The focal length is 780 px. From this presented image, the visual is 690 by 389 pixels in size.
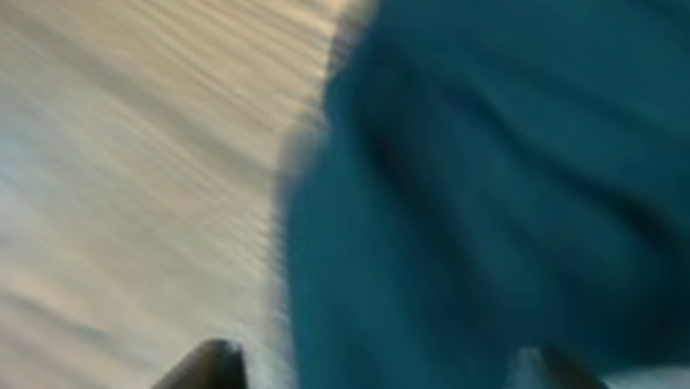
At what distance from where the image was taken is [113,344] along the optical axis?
0.306 meters

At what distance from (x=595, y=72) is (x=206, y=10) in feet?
0.476

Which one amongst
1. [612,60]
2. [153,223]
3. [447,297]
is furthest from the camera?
[153,223]

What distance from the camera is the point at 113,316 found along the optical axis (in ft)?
1.004

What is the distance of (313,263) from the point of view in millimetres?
257

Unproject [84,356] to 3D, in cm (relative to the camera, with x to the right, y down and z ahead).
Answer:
(-10.0, 6.2, 31.4)

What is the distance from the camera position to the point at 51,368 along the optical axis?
0.323 m

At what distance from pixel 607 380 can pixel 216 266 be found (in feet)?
0.450

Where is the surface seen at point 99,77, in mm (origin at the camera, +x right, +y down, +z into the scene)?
(-98, -47, 309)

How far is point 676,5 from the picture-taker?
199 mm

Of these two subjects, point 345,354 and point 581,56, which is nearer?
point 581,56

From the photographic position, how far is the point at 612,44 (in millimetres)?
207

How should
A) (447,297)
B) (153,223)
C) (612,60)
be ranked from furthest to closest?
(153,223), (447,297), (612,60)

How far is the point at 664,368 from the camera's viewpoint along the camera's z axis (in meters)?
0.208

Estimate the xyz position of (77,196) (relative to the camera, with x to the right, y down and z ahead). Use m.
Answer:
(-0.106, 0.000, 0.315)

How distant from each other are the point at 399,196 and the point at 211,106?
0.276 ft

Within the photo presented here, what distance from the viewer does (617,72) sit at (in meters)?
0.206

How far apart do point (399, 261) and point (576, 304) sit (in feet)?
0.178

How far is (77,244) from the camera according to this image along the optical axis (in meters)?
0.315

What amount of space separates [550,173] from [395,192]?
0.049 m

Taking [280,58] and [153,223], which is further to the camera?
[153,223]

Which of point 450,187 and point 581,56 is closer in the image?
point 581,56

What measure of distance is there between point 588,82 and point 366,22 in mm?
76
